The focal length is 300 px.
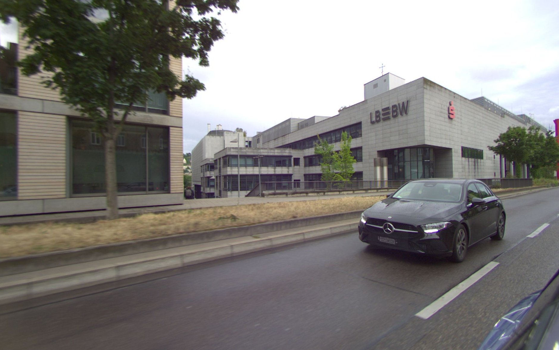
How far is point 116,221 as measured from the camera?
26.0 ft

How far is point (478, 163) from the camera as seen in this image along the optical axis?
46426 millimetres

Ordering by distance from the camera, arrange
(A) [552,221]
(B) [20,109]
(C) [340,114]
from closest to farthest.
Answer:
(A) [552,221]
(B) [20,109]
(C) [340,114]

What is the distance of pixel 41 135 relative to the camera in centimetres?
1103

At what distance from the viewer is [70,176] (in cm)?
1198

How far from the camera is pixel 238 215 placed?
25.1 feet

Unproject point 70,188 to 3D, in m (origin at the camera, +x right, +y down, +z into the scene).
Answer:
(-8.54, 0.54, 11.97)

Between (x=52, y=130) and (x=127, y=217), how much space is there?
5813 millimetres

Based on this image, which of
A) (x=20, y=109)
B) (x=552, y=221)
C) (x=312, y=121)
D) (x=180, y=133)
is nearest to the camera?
(x=552, y=221)

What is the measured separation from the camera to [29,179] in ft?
35.5

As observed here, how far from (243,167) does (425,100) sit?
111 feet

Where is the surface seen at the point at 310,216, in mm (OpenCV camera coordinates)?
(790, 1005, 7595)

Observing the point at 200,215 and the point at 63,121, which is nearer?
the point at 200,215

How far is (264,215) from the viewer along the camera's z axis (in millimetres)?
7651

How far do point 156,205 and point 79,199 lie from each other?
333cm

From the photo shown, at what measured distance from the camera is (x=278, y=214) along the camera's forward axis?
7969 millimetres

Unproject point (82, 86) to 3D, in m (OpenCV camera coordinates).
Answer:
(-4.97, -2.13, 7.35)

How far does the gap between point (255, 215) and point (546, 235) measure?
276 inches

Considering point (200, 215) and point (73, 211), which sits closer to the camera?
point (200, 215)

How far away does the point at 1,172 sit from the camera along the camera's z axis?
1068 cm

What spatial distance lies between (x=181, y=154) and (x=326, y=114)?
52542 mm

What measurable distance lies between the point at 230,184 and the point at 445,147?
36.1 meters

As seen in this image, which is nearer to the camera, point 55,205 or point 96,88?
point 96,88
